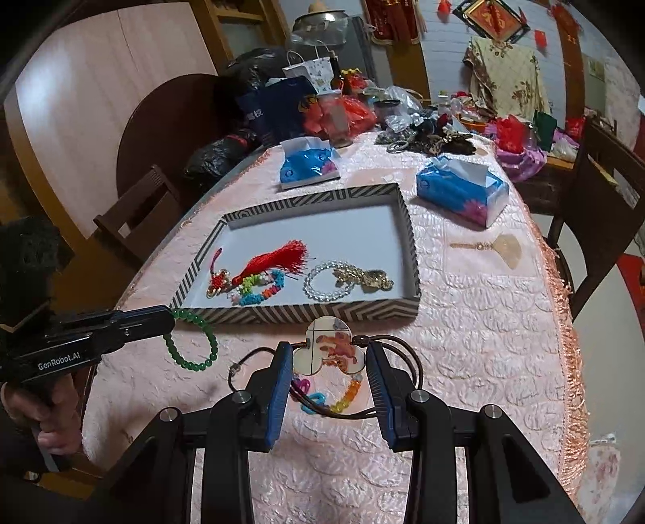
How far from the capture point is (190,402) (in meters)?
0.239

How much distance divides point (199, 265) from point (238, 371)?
8.17 inches

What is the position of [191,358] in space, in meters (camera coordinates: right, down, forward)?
(-0.174, 0.094, 0.283)

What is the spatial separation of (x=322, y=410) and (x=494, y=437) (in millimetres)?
178

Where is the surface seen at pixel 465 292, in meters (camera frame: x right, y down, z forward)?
(0.157, 0.007, 0.246)

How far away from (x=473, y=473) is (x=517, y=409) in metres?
0.172

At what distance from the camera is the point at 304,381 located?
227 mm

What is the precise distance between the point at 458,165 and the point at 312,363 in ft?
1.134

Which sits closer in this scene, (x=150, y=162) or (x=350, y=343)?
(x=350, y=343)

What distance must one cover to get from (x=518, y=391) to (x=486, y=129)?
6.043 ft

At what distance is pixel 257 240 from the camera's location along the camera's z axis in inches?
16.09

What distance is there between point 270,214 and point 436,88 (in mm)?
2654

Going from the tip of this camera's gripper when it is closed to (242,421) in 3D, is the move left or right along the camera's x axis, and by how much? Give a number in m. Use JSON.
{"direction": "left", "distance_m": 0.027}

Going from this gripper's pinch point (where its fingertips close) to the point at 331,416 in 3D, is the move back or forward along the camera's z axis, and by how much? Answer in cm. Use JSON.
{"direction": "forward", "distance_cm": 7.1}

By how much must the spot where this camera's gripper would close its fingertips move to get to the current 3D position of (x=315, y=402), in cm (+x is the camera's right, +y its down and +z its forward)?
(-1.0, 7.1, 8.2)

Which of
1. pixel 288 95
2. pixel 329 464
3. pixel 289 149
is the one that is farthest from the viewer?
pixel 288 95

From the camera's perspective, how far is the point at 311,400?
0.702 feet

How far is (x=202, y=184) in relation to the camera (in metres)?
0.853

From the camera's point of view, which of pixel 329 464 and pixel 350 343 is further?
pixel 329 464

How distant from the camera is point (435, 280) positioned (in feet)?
0.874

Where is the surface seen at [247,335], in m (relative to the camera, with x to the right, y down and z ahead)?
(-0.092, 0.059, 0.285)

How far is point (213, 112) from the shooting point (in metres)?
1.063

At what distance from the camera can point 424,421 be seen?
0.065 meters

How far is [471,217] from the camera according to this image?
30.4 centimetres

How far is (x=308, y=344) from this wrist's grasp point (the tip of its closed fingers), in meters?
0.012

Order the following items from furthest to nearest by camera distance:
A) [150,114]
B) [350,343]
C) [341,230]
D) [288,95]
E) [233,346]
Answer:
[150,114]
[288,95]
[341,230]
[233,346]
[350,343]

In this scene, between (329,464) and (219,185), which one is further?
(219,185)
